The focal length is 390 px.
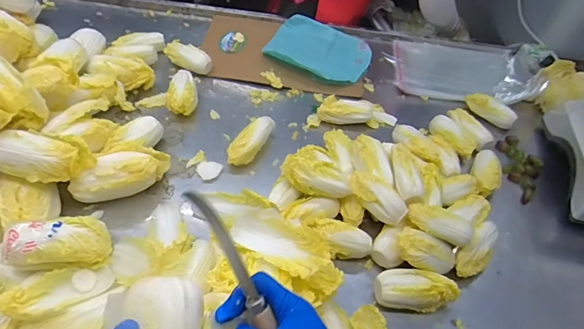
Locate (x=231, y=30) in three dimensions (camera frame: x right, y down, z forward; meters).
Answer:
(-0.167, -0.372, 1.097)

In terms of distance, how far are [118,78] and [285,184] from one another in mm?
455

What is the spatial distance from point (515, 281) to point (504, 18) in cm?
98.1

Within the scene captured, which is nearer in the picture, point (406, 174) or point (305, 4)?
point (406, 174)

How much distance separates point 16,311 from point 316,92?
28.10 inches

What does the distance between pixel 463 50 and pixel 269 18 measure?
56.6cm

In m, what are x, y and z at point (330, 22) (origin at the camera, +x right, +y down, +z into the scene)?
(0.114, -0.421, 1.171)

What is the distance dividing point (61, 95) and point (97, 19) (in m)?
0.514

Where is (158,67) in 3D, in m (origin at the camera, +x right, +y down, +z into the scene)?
(-0.340, -0.247, 1.001)

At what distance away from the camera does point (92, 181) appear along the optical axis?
0.650m

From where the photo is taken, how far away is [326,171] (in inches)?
25.96

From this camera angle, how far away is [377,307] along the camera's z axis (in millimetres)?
588

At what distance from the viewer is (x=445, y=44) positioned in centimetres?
115.8

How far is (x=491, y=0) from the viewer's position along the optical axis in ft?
4.310

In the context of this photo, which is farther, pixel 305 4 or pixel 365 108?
pixel 305 4

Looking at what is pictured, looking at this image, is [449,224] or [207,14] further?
[207,14]

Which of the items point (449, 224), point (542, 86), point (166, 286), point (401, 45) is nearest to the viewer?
point (166, 286)

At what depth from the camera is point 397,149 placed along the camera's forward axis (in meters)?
0.710

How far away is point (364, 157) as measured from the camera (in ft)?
2.317

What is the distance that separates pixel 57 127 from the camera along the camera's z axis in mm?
682

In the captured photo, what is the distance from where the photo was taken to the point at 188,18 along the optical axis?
1.149 metres

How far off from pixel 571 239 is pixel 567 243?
1.2 centimetres

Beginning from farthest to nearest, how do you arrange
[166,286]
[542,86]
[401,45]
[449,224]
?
[401,45] > [542,86] > [449,224] > [166,286]
